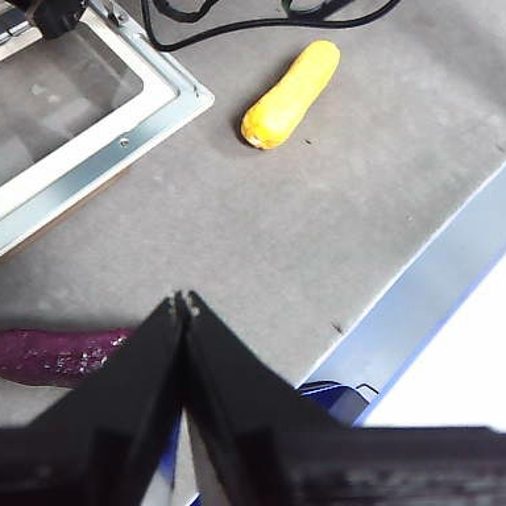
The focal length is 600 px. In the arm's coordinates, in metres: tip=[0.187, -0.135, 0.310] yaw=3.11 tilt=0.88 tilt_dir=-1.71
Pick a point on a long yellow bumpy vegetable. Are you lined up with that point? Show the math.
Long yellow bumpy vegetable: pixel (276, 113)
Spot straight below the gripper: (129, 468)
Error right in the picture ≈ 0.109 m
Error up in the picture ≈ 0.261 m
Picture right, in the arm's axes = (cos(yaw), sin(yaw)) = (cos(3.11), sin(3.11)) = (-1.000, 0.032)
Picture up, in the arm's axes = (-sin(yaw), cos(yaw)) = (-0.032, -1.000)
Move = error right × picture right + error up × picture up = 0.109 × (-1.000, 0.032) + 0.261 × (-0.032, -1.000) = (-0.117, -0.258) m
Goal = tip + move = (0.187, -0.135) + (-0.117, -0.258) = (0.070, -0.393) m
Distance to move = √((-0.117)² + (-0.258)²) = 0.283 m
Lined up (within 0.02 m)? 0.283 ≥ 0.02, so no
